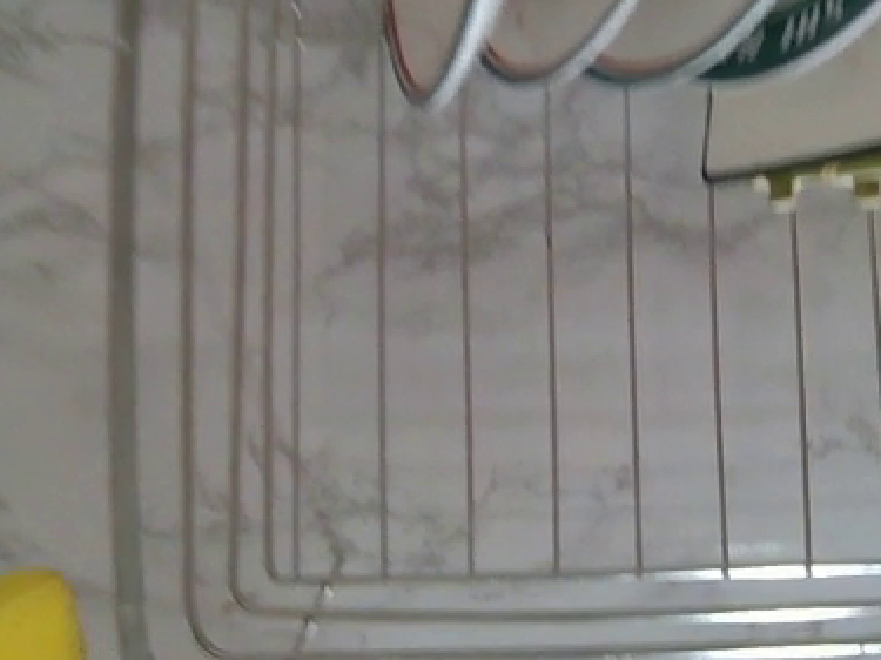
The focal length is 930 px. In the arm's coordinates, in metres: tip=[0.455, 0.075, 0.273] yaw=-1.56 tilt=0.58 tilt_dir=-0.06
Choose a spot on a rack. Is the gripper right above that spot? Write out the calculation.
Rack: at (510, 426)
Where the gripper would land: (508, 461)
Error right in the picture ≈ 0.001 m
Error up in the picture ≈ 0.013 m
Picture right, in the arm's axes = (cos(yaw), sin(yaw)) = (cos(-1.56), sin(-1.56)) = (0.011, -1.000)
Picture up, in the arm's axes = (-sin(yaw), cos(yaw)) = (1.000, 0.011)
Move = error right · picture right + error up · picture up = 0.001 · (0.011, -1.000) + 0.013 · (1.000, 0.011) = (0.013, -0.001) m
Target = tip + move = (0.455, 0.075) + (0.013, -0.001) = (0.468, 0.074) m
Length of the move = √(0.013² + (-0.001)²) = 0.013 m
Lined up (within 0.02 m)? 0.013 < 0.02, so yes
